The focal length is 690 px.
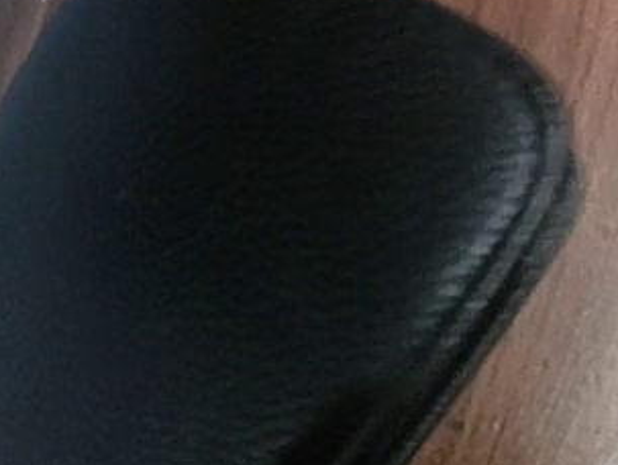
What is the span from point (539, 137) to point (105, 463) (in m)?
0.083

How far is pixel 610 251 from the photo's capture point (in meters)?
0.120

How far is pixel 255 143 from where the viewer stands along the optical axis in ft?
0.337

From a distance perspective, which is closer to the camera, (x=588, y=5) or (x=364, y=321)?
(x=364, y=321)

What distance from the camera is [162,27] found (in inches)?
4.55

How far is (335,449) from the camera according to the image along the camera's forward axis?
88 mm

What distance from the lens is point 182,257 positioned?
0.343 ft

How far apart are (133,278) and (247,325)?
0.023 metres

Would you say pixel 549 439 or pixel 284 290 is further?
pixel 549 439

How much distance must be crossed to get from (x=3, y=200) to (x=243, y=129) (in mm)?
55

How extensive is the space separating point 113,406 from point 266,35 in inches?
2.54

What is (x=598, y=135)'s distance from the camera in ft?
0.405

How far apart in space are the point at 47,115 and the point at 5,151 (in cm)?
1.3

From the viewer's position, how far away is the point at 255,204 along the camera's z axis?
0.101m

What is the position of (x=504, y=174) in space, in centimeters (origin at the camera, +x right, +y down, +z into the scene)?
(2.5, -0.7, 8.6)

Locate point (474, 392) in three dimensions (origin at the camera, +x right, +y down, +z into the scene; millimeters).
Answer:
(31, 30, 123)

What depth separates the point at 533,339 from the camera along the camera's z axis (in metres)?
0.121

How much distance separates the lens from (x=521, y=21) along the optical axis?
132 millimetres

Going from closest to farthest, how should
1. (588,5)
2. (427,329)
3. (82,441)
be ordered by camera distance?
(427,329), (82,441), (588,5)

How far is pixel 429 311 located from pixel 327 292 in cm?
1.5

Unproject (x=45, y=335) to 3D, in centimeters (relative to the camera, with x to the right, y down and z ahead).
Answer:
(-4.6, 1.8, 11.4)

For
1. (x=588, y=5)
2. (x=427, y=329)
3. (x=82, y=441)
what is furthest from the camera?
(x=588, y=5)

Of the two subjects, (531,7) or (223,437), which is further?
(531,7)
